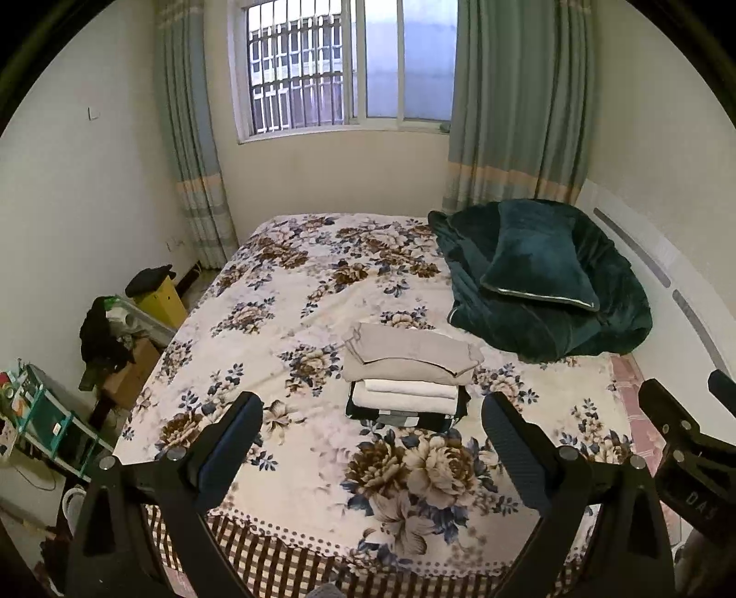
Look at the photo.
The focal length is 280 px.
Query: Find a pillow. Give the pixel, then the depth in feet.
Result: (543, 280), 2.4 ft
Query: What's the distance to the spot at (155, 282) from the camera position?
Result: Approximately 4.2 ft.
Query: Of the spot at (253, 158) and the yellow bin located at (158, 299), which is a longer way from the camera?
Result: The more distant is the spot at (253, 158).
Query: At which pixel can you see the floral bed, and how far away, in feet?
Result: (294, 322), 3.1 ft
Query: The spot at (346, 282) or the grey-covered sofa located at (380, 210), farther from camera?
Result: I don't see any grey-covered sofa in this image.
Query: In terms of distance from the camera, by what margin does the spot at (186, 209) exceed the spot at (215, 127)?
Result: by 0.9 ft
